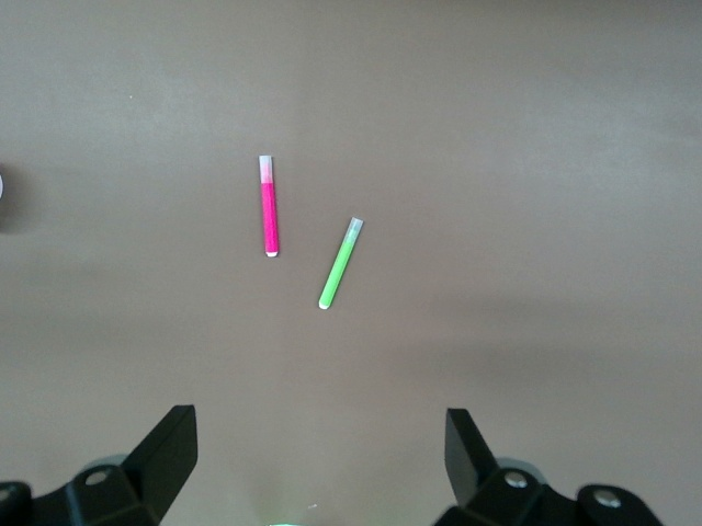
Could you figure out which of the spot at pixel [239, 498] and the spot at pixel [174, 22] is farther away? Answer: the spot at pixel [239, 498]
Is the spot at pixel [595, 402] less than 14 in out from the lens? Answer: no
How far does the spot at pixel [124, 328] lie from the point of view of this shot (inches)? Answer: around 23.3 in
